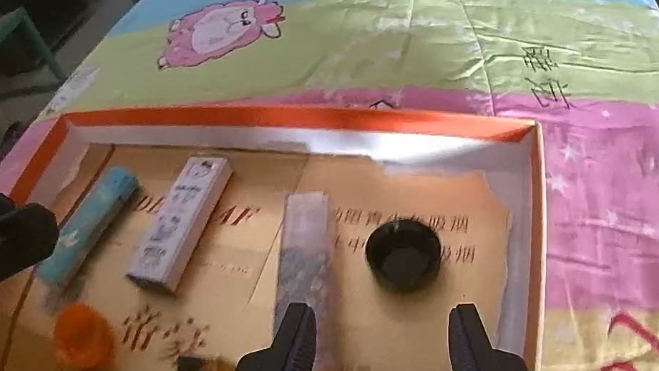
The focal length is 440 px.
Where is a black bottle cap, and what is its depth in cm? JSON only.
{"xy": [403, 248], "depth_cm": 17.4}
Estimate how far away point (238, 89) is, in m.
0.275
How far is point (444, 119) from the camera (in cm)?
18.9
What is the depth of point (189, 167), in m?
0.216
